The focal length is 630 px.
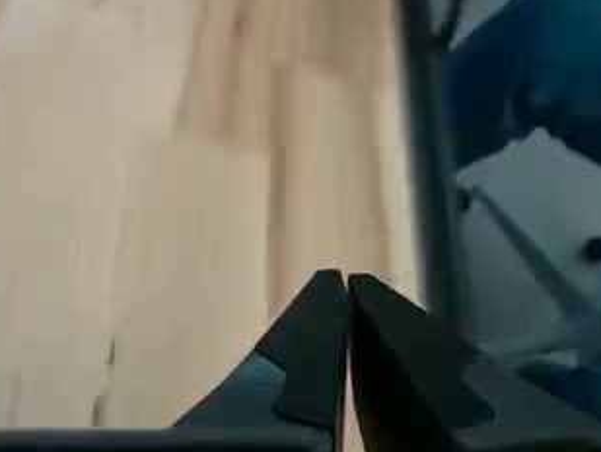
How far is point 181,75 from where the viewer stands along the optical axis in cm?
19.9

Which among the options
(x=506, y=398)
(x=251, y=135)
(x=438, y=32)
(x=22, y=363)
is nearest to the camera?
(x=506, y=398)

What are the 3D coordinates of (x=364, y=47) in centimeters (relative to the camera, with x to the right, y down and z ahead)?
(2.4, -6.9, 23.9)

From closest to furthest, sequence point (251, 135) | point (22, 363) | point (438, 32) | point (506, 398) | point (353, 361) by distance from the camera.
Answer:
point (506, 398)
point (353, 361)
point (22, 363)
point (251, 135)
point (438, 32)

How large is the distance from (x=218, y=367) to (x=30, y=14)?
0.385 feet

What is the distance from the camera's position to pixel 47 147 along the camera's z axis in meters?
0.17

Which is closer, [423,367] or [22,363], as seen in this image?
[423,367]

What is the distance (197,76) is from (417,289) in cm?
9.9

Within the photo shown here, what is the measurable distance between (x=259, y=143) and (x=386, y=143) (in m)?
0.05

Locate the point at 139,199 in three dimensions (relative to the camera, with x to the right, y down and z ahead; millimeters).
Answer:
(-46, -8, 177)

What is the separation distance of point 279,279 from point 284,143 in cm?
4.7

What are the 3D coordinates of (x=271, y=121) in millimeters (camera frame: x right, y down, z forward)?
(-10, -35, 208)

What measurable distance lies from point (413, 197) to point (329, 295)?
0.437 ft

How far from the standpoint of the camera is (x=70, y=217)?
0.549 feet

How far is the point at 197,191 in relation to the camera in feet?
0.61

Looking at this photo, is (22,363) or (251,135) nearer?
(22,363)

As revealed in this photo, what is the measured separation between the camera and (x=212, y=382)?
16.8 centimetres

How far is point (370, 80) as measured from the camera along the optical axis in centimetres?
23.4

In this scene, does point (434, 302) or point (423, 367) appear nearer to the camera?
point (423, 367)

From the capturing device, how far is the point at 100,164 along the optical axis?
0.18 m

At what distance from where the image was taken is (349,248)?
202mm

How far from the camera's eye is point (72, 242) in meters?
0.17

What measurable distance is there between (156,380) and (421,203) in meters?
0.11
